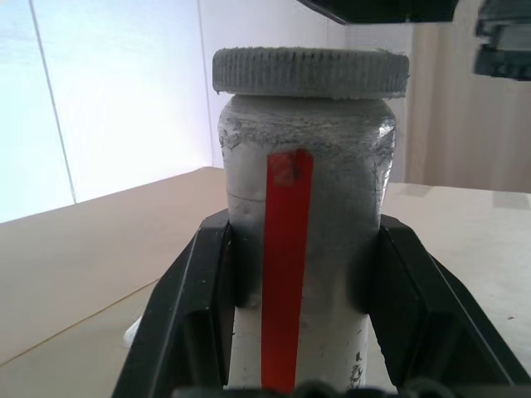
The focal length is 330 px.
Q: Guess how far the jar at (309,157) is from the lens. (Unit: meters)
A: 0.066 m.
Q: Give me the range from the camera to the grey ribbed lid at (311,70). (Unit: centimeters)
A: 6.3 cm.
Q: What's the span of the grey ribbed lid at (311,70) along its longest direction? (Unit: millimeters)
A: 42 mm.
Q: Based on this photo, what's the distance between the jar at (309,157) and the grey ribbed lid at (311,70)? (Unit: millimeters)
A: 17 mm.
